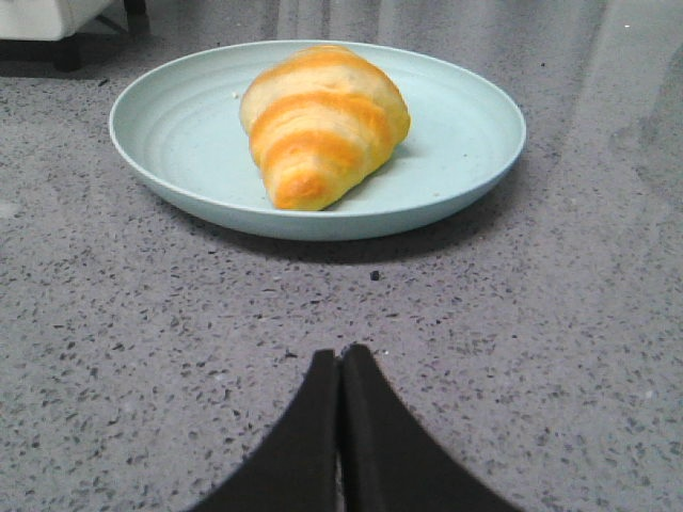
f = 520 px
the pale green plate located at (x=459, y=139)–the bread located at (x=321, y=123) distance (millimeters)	94
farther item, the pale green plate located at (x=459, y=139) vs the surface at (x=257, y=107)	pale green plate located at (x=459, y=139)
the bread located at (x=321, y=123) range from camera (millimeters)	226
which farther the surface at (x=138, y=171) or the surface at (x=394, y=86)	surface at (x=394, y=86)
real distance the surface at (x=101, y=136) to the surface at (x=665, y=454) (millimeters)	286
